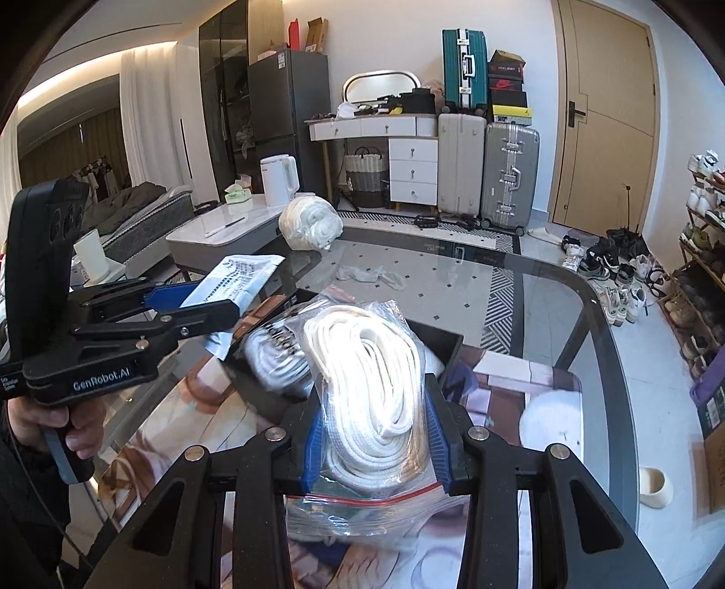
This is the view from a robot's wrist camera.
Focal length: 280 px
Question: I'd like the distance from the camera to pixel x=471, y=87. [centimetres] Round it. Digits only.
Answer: 122

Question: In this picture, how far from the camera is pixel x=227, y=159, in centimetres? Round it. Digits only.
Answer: 229

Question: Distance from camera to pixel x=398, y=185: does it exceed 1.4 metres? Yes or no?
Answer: Yes.

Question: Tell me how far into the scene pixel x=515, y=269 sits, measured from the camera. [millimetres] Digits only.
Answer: 468

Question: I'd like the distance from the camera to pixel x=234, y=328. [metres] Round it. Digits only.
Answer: 0.16

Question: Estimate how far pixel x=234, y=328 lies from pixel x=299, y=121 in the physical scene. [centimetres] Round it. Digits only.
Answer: 227

